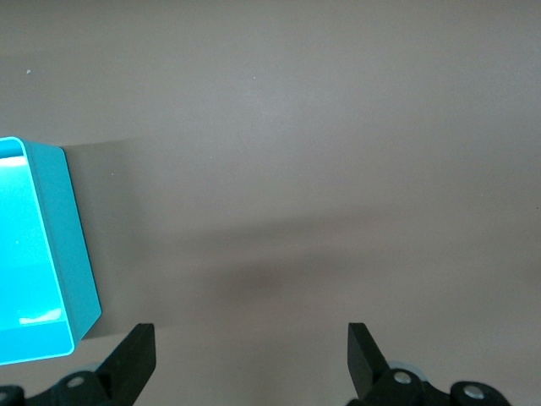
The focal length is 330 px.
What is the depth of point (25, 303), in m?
0.574
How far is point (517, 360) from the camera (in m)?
0.608
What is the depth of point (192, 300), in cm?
58.0
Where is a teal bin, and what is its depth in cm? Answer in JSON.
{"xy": [49, 304], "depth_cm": 57.6}
